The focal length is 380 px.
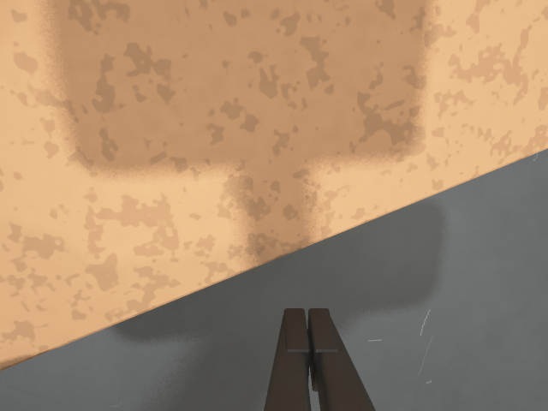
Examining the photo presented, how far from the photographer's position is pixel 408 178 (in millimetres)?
77

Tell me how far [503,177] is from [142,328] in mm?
169

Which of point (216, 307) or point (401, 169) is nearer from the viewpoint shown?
point (401, 169)

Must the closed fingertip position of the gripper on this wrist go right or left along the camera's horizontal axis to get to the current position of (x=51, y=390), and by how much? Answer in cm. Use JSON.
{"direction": "left", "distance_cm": 9.9}

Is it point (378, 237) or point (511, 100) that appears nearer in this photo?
point (511, 100)

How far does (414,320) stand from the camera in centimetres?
18.2

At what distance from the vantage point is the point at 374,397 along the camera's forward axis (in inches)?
7.54

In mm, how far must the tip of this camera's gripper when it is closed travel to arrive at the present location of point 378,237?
68

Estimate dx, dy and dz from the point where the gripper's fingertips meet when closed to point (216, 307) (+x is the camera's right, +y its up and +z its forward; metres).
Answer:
(-0.033, -0.007, 0.046)

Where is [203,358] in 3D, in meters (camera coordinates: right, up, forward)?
(-0.031, -0.066, 0.162)

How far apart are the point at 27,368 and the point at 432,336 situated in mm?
180

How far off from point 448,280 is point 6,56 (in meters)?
0.184

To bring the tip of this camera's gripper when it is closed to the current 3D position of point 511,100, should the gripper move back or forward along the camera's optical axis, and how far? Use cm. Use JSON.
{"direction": "back", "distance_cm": 3.3}

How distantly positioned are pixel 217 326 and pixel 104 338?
0.045m

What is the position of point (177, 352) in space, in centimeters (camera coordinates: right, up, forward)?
(-4.1, -6.2, 15.9)

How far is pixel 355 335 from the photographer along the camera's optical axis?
0.177 m

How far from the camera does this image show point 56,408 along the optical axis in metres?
0.154

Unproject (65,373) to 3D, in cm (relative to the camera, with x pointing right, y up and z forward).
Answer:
(-8.3, -6.7, 15.0)

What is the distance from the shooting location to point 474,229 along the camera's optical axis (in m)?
0.174

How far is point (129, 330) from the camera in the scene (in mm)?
151

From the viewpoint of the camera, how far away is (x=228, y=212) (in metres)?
0.071

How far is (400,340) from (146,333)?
0.119 metres

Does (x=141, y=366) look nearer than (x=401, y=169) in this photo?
No

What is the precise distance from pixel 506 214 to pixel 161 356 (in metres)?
0.167

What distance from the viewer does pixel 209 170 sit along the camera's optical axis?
0.068m
